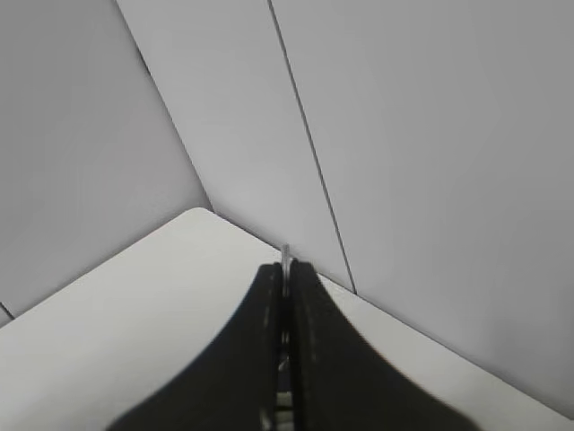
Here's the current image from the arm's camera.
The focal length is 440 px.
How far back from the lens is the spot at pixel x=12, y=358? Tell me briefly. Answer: The spot at pixel x=12, y=358 sits about 62.4 cm away.
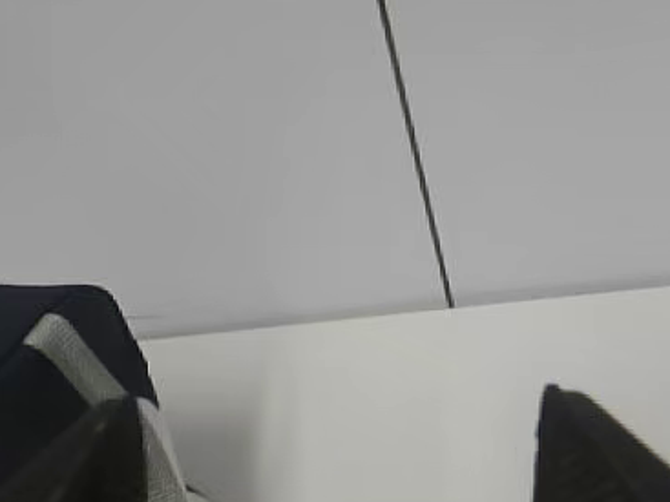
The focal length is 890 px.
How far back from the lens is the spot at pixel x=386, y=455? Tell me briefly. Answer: The spot at pixel x=386, y=455 sits about 54.2 cm away.
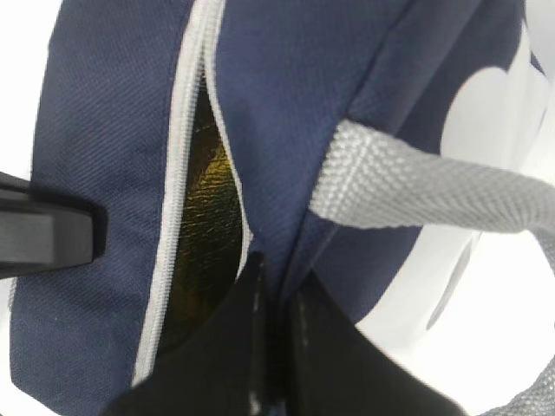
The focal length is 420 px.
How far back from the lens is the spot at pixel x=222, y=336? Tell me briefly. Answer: The spot at pixel x=222, y=336 sits about 7.7 cm away.
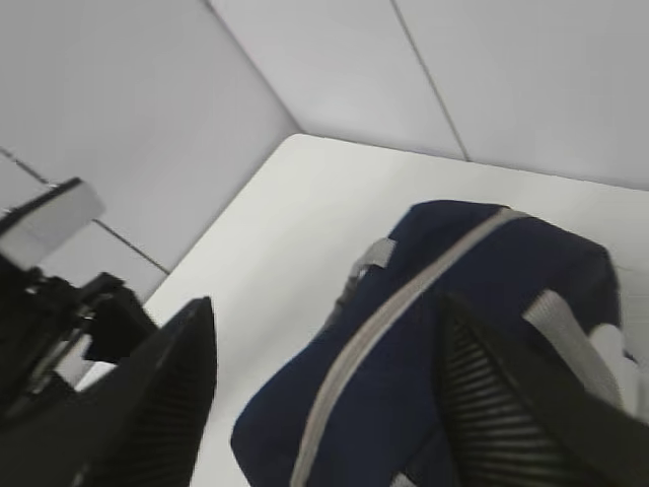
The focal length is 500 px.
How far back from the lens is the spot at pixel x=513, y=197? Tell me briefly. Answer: The spot at pixel x=513, y=197 sits about 57.5 cm away.
